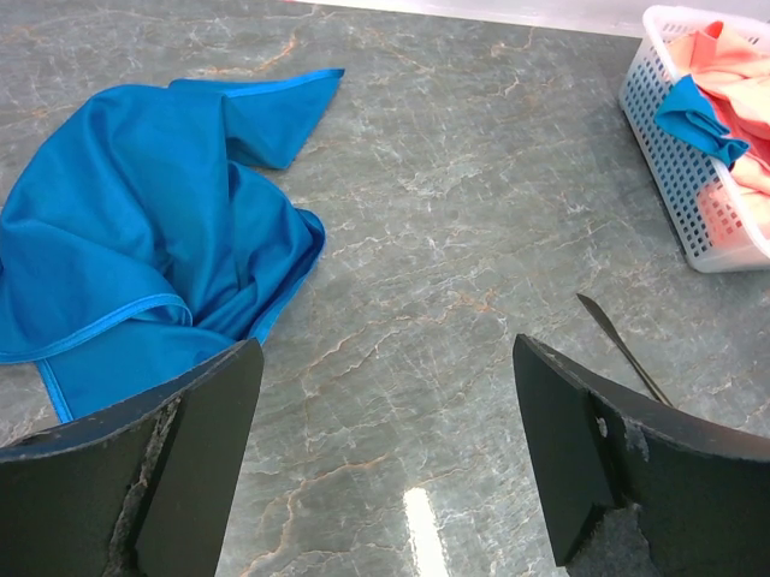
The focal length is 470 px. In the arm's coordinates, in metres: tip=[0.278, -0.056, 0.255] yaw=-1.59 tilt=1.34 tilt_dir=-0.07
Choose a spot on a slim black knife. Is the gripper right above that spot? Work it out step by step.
Slim black knife: at (590, 303)
Where the gripper would land: (314, 450)
Offset right in the image ~ 0.273 m
Offset up in the image ~ 0.154 m
Image right, in the arm's axes = (cos(yaw), sin(yaw)) = (cos(-1.59), sin(-1.59)) = (-0.019, -1.000)
Image up, in the arm's axes = (-sin(yaw), cos(yaw)) = (1.000, -0.019)
Move = offset right * image right + offset up * image up = 0.273 * (-0.019, -1.000) + 0.154 * (1.000, -0.019) = (0.149, -0.276) m
Target = tip + move = (0.278, -0.056) + (0.149, -0.276) = (0.427, -0.332) m
Length of the move = sqrt(0.149**2 + (-0.276)**2) = 0.314 m
Lined up (within 0.02 m)? 0.314 >= 0.02, so no
